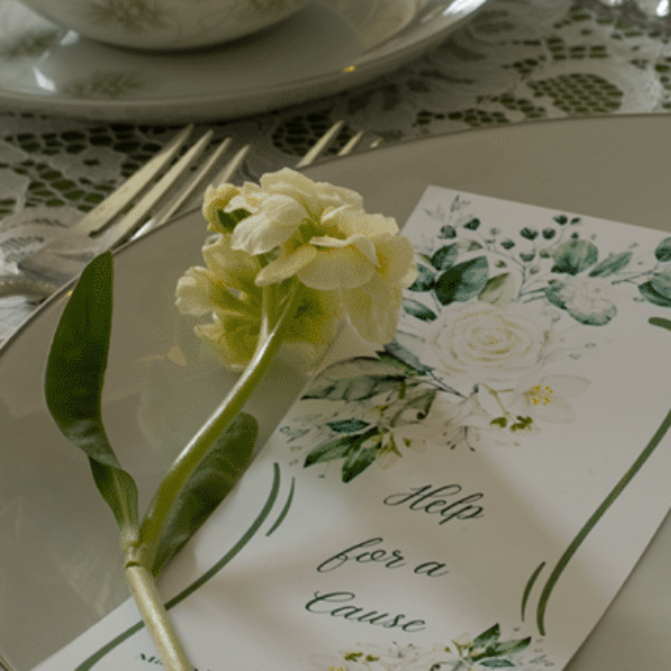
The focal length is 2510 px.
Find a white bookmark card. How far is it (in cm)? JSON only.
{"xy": [438, 509], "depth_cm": 46.4}
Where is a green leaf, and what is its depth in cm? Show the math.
Pixel: (88, 385)
Edges: (82, 272), (119, 532)
Apparent size = sqrt((119 - 82)**2 + (532 - 272)**2) = 263 px
Physical size ~ 4.9 cm
Distance from the camera = focal length * physical size / apparent size = 2510 * 4.9 / 263 = 46.8 cm
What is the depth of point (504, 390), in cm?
49.3
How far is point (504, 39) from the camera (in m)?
0.646
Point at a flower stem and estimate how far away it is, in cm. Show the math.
Pixel: (219, 419)
Edges: (139, 548), (296, 294)
Apparent size = sqrt((296 - 139)**2 + (548 - 294)**2) = 299 px
Physical size ~ 5.5 cm
Distance from the camera = focal length * physical size / apparent size = 2510 * 5.5 / 299 = 46.2 cm
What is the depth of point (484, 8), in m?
0.635
